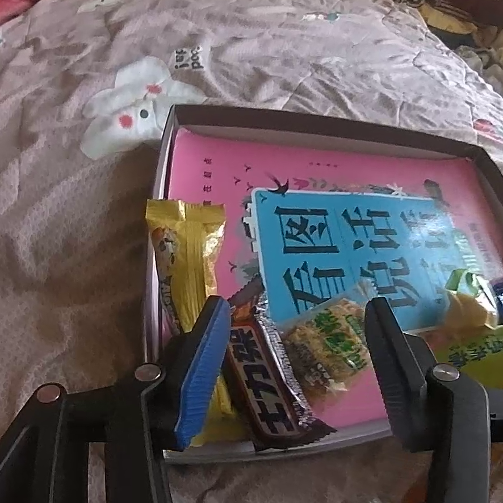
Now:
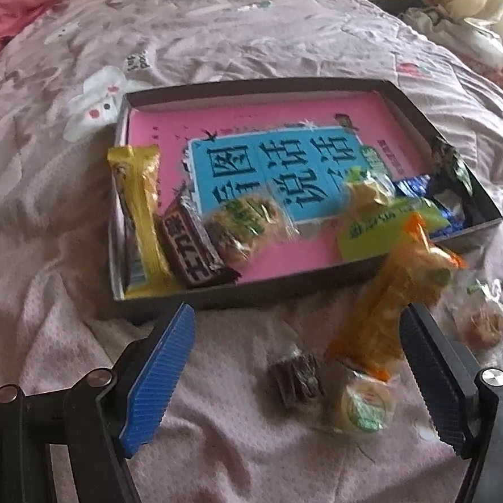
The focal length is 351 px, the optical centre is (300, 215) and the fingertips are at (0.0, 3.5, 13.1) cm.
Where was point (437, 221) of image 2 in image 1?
out of view
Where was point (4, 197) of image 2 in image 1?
out of view
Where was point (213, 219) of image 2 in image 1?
[296, 339]
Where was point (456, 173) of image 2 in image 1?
out of view
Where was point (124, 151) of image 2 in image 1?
[171, 209]
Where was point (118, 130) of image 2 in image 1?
[160, 158]
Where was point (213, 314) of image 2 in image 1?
[285, 465]
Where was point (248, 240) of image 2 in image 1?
[345, 377]
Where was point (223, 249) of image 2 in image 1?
[311, 387]
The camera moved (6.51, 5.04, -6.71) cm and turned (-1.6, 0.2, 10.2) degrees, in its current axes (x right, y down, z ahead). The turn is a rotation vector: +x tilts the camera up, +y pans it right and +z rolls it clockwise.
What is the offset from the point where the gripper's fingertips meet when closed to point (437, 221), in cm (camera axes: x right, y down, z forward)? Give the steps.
Same point in image 1: out of view, so can't triangulate
Depth: about 23.1 cm
Right of the camera: about 9.6 cm
Down from the camera: about 0.4 cm
Offset = (right, down, depth) - fingertips = (9.6, 0.4, 23.1) - (0.0, 3.5, 13.1) = (9.6, -3.1, 10.0) cm
Would closing now pinch that exact spot? no
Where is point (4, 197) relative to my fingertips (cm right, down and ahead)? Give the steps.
Same point in image 1: out of view, so can't triangulate
Depth: about 21.8 cm
Right of the camera: about -25.0 cm
Down from the camera: about -1.5 cm
Offset = (right, down, depth) - fingertips = (-25.0, -1.5, 21.8) - (0.0, 3.5, 13.1) = (-25.0, -5.0, 8.7) cm
Would closing now pinch that exact spot? no
